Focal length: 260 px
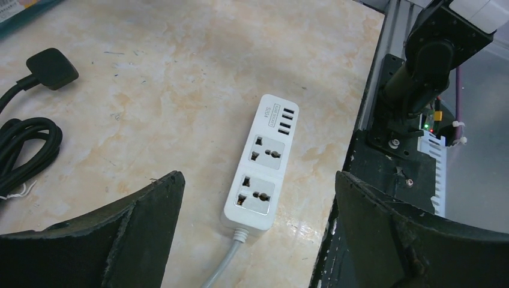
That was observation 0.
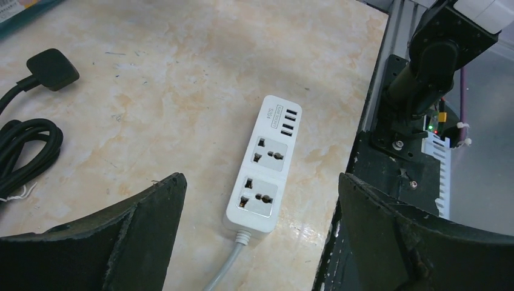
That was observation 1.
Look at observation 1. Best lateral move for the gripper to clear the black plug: right.
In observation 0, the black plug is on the left.
